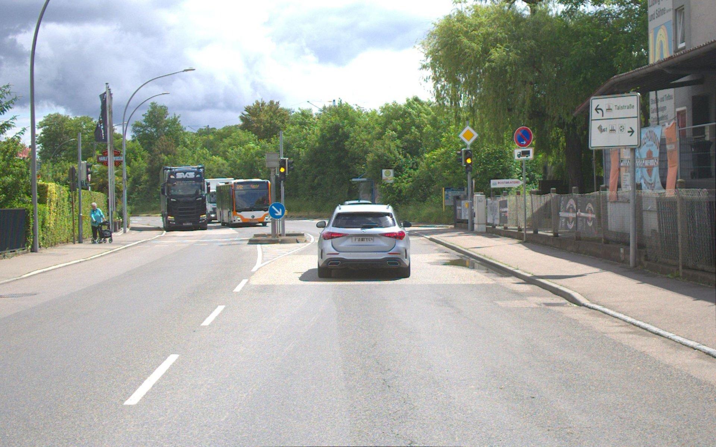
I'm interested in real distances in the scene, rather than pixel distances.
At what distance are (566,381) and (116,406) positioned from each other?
13.1ft

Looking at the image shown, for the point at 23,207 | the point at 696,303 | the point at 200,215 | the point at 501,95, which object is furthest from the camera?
the point at 200,215

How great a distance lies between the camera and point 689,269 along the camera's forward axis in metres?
21.7

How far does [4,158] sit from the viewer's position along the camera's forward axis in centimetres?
4055

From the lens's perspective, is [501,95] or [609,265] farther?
[501,95]

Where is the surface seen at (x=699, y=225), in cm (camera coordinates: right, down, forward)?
(568, 11, 2111)

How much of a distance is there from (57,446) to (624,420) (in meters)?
4.00

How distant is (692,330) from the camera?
14919 millimetres

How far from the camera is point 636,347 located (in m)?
13.9

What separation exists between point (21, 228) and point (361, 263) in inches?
657

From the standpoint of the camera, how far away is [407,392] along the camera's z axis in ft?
34.4

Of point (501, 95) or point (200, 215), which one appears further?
point (200, 215)

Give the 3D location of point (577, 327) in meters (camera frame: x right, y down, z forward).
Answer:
(2.77, 1.35, 15.93)

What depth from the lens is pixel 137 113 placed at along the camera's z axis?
224 feet

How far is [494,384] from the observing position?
10.8 m

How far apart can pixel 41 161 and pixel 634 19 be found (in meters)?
24.1

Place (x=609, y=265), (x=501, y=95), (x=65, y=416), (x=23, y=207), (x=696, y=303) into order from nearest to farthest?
(x=65, y=416), (x=696, y=303), (x=609, y=265), (x=23, y=207), (x=501, y=95)

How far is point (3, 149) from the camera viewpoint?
133ft

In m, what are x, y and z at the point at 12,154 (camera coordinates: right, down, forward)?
(-10.61, -2.00, 39.57)

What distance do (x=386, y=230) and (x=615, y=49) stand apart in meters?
30.2

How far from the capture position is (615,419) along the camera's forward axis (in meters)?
9.13

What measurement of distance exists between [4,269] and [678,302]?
59.4 ft

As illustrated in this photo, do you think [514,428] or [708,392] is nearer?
[514,428]
